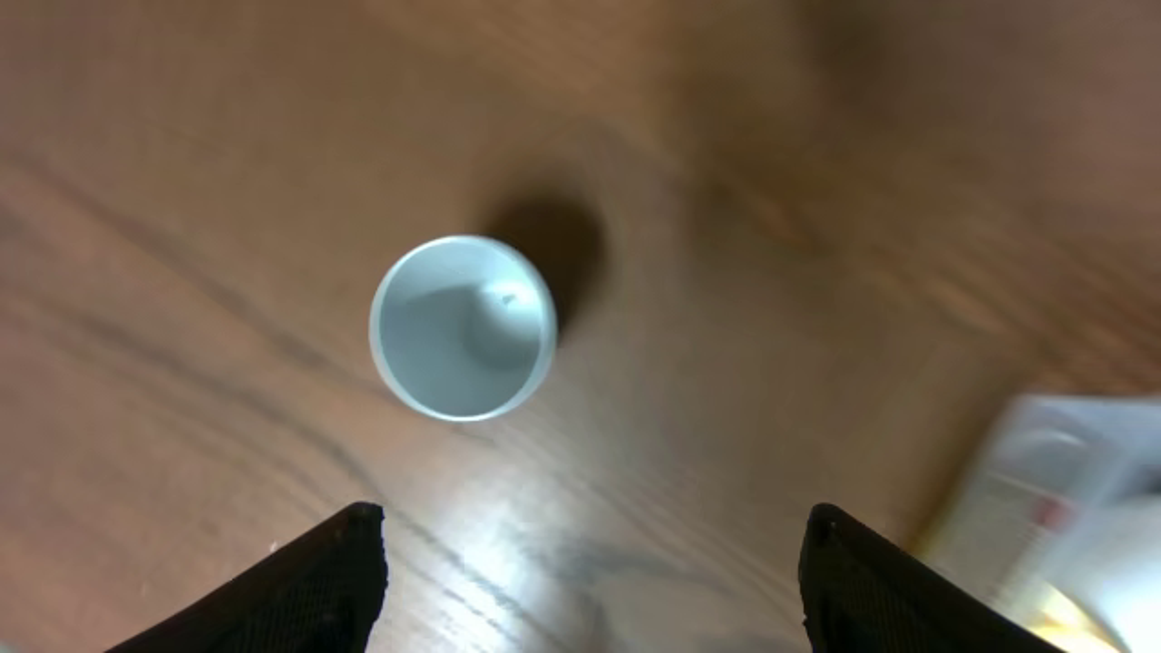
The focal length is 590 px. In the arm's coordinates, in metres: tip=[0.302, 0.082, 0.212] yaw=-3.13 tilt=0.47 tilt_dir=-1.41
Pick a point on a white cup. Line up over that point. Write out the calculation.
White cup: pixel (461, 307)
Spot straight below the gripper: (612, 398)
Gap right in the picture ≈ -0.083 m
Gap up in the picture ≈ 0.049 m
Picture right, in the arm's axes = (cos(yaw), sin(yaw)) = (cos(-3.13), sin(-3.13)) = (-1.000, -0.012)
Picture up, in the arm's axes = (-sin(yaw), cos(yaw)) = (0.012, -1.000)
Move = gap right × picture right + gap up × picture up = -0.083 × (-1.000, -0.012) + 0.049 × (0.012, -1.000) = (0.084, -0.048) m
Goal = tip + move = (0.302, 0.082) + (0.084, -0.048) = (0.386, 0.034) m
Length of the move = √(0.084² + (-0.048)²) = 0.097 m
Lined up before the move (within 0.02 m)? 0.097 ≥ 0.02, so no
